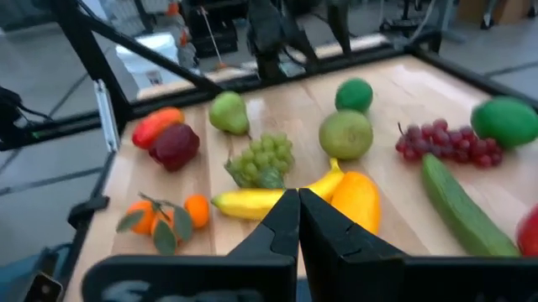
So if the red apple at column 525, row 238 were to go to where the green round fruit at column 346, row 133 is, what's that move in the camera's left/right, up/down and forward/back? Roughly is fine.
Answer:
Left 130 millimeters; up 108 millimeters; forward 139 millimeters.
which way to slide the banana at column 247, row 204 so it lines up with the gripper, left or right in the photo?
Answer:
Right.
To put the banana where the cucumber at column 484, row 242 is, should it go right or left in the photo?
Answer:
Right.
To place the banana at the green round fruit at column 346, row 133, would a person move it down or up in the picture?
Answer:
Up.
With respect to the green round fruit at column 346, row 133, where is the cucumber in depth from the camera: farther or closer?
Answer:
Closer.
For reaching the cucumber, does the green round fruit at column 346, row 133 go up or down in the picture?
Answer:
Down.
